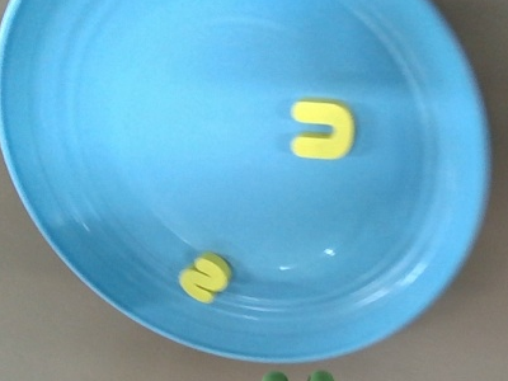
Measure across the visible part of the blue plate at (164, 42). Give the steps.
Actual size ≈ 19.3 cm
Edges: (0, 139), (487, 139)
Apparent size = 487 - 0 = 487 px
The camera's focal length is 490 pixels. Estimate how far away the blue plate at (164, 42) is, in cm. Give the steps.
Depth = focal length × actual size / apparent size = 490 × 19.3 / 487 = 19.4 cm
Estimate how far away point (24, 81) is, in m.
0.193
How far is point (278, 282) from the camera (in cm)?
24.3
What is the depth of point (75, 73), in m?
0.197
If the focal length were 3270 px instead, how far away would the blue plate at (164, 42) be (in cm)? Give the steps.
Depth = focal length × actual size / apparent size = 3270 × 19.3 / 487 = 129.6 cm
